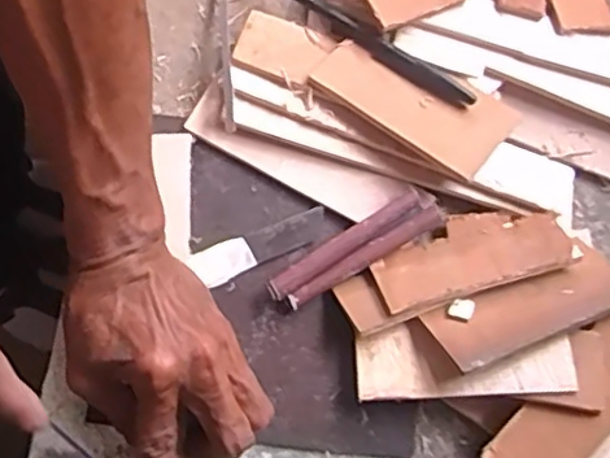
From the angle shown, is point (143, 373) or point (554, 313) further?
point (554, 313)

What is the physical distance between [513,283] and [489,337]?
0.04 metres

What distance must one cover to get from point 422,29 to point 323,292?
0.568ft

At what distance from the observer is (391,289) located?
0.43 metres

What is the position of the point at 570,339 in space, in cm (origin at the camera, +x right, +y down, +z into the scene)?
(14.0, 5.8, 42.4)

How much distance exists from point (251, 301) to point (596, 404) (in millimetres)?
188

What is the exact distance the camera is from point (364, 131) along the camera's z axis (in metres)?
0.46

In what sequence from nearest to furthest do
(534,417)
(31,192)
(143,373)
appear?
(143,373) → (534,417) → (31,192)

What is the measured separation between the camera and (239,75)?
0.45 metres

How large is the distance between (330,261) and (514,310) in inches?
4.00

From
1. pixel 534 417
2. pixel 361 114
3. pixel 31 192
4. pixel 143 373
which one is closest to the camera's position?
pixel 143 373

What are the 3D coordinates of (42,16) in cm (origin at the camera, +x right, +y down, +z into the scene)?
(-10.4, -8.4, 29.0)

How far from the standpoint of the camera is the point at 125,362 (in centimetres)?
36.0

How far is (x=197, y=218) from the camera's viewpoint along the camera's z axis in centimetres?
44.3

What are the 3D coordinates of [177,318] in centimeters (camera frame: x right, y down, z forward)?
(-6.4, 4.4, 37.4)

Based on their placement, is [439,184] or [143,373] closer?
[143,373]

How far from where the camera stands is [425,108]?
17.87 inches

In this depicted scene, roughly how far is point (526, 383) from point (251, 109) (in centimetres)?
21.4

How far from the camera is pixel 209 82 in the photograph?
47.8 cm

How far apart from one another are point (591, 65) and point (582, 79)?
0.02 meters

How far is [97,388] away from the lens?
0.38 m

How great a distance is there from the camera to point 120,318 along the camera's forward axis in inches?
14.47
